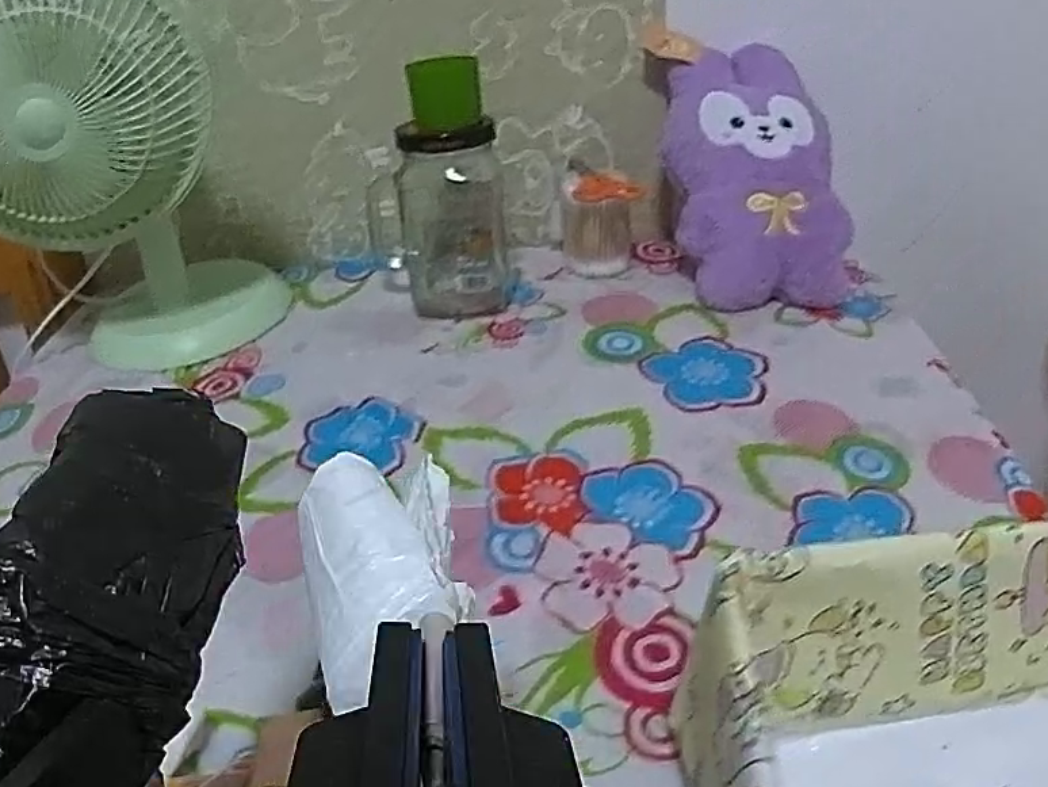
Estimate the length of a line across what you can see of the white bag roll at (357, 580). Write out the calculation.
Physical size ~ 2.6 cm
Opposite edges: (308, 589), (445, 565)
Size in the image = sqrt((445 - 308)**2 + (589 - 565)**2) = 139 px
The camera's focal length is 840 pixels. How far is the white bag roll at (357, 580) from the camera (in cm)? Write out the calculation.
Distance from the camera = focal length * physical size / size in the image = 840 * 2.6 / 139 = 15.7 cm
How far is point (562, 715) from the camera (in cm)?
31.6
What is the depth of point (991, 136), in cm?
60.9
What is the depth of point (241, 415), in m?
0.540
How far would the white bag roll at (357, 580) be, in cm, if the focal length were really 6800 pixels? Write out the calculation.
Distance from the camera = focal length * physical size / size in the image = 6800 * 2.6 / 139 = 127.2 cm
